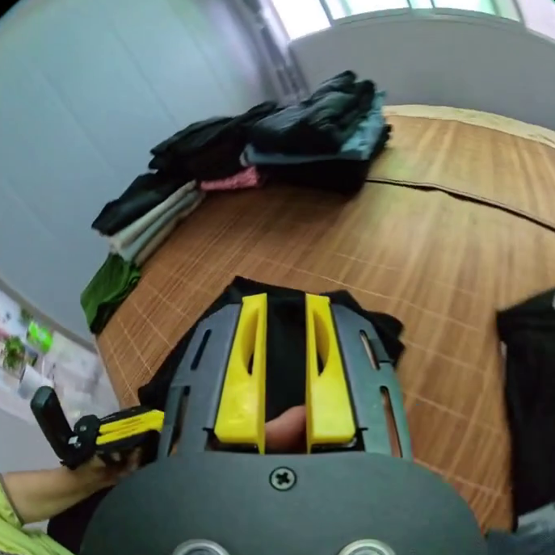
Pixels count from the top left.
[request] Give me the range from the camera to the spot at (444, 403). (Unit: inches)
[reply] approx. 8.1 in
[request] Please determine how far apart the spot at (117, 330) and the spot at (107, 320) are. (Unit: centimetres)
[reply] approx. 12.7 cm
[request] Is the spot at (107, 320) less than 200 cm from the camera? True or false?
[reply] true
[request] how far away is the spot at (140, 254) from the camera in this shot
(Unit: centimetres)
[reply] approx. 79.3 cm
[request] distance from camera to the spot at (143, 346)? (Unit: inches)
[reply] approx. 19.5 in
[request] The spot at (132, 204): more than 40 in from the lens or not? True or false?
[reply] false
